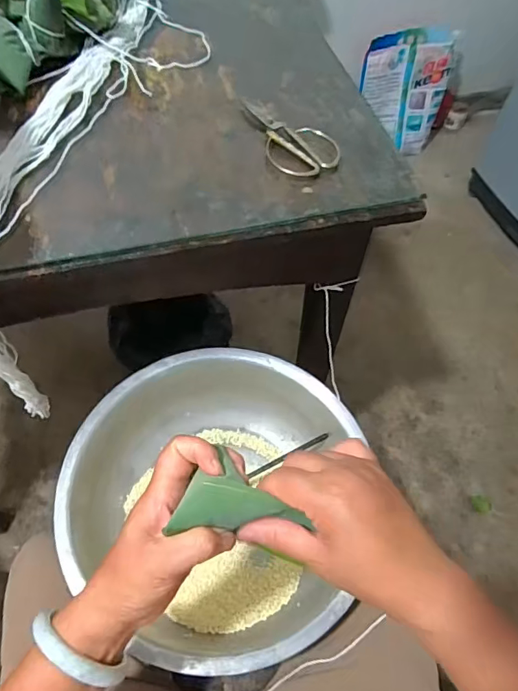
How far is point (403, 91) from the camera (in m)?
1.526
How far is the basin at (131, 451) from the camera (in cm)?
57.4
